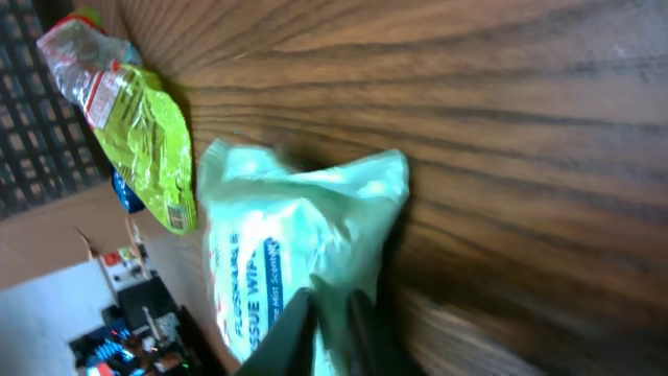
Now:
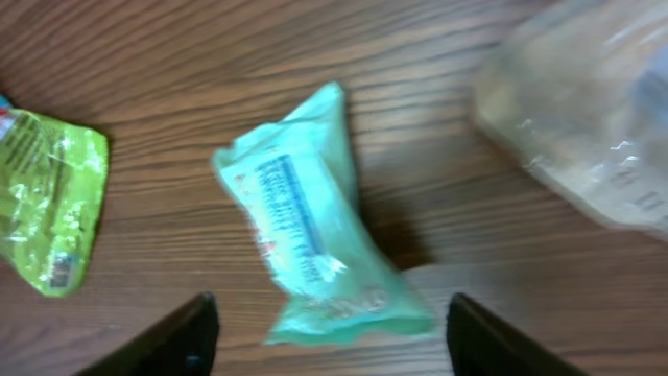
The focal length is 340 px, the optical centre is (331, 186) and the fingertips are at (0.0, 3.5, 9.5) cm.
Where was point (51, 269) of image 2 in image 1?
[168, 215]
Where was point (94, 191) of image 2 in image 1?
[184, 157]
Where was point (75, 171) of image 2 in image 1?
[166, 135]
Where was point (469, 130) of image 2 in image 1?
out of view
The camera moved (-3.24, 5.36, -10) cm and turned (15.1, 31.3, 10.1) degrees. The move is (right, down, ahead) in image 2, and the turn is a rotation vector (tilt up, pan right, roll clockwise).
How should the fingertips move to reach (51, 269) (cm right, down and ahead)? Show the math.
In image 1: (168, 215)
Lens distortion: small
With the camera's turn undone = (168, 215) rotated by (-15.1, -31.3, -10.1) degrees = (-208, 446)
Disparity in x = -208 - 51 = -259 px
Pixels from centre = -208 - 331 = -539 px
Depth = (focal length * move right - pixels from centre * move ahead) / disparity = (340 * (-3.24) - (-539) * (-10)) / (-259) = (-1101.6 - 5390) / (-259) = -6491.6 / (-259) = 25.1 cm
Right of the camera ~ -20.9 cm
Down from the camera ~ 6.3 cm
Offset = (right, down, depth) - fingertips = (-20.9, 6.3, 25.1) - (0.0, 3.5, 9.5) = (-20.9, 2.8, 15.6) cm
If I closed now, would that point be between the fingertips? no
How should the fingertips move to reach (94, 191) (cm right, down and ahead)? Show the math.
In image 1: (184, 157)
Lens distortion: small
With the camera's turn undone = (184, 157) rotated by (-15.1, -31.3, -10.1) degrees = (-156, 327)
Disparity in x = -156 - 94 = -250 px
Pixels from centre = -156 - 331 = -487 px
Depth = (focal length * move right - pixels from centre * move ahead) / disparity = (340 * (-3.24) - (-487) * (-10)) / (-250) = (-1101.6 - 4870) / (-250) = -5971.6 / (-250) = 23.9 cm
Right of the camera ~ -16.9 cm
Down from the camera ~ 0.4 cm
Offset = (right, down, depth) - fingertips = (-16.9, 0.4, 23.9) - (0.0, 3.5, 9.5) = (-16.9, -3.1, 14.4) cm
If I closed now, would that point be between the fingertips? no
